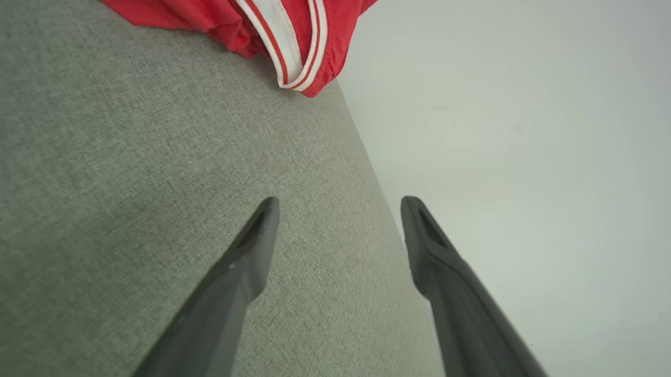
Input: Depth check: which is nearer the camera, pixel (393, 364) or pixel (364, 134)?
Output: Pixel (393, 364) is nearer the lens.
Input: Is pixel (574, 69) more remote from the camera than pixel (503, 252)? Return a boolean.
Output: False
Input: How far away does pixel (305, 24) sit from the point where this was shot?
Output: Its depth is about 0.184 metres.
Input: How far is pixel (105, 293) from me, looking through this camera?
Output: Somewhere near 0.109 metres.
